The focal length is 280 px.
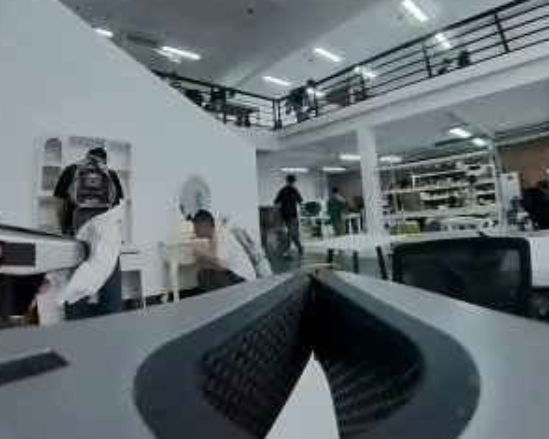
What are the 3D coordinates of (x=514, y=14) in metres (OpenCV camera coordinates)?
(3.399, -2.691, 2.361)

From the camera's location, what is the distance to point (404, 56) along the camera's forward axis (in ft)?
12.916

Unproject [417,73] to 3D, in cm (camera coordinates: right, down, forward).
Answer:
(237.5, -233.1, 383.2)

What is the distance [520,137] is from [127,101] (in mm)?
7152

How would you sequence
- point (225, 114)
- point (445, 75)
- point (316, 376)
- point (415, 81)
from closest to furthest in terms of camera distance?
point (316, 376) → point (445, 75) → point (415, 81) → point (225, 114)

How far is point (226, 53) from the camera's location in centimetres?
692.1

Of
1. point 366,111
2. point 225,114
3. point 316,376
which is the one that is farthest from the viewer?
point 225,114

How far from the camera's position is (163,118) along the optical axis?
3416 mm

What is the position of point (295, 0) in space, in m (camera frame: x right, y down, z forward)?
(0.353, -4.782, 4.972)

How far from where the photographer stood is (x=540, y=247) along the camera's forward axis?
1.171m

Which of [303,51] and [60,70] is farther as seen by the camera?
[303,51]

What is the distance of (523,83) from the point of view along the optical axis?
2459 mm

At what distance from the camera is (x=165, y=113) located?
343.2cm

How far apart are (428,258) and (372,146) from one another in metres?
4.021

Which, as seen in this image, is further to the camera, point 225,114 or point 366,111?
point 225,114

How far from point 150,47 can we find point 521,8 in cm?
833.8

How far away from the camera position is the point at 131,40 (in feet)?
20.287

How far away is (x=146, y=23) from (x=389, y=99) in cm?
616.3

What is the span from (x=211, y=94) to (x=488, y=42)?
551.8cm

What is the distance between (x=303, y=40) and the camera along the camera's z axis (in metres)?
5.443

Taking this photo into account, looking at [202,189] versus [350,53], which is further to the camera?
[350,53]

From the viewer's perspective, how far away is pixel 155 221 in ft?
11.108

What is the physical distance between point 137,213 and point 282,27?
5.253 metres
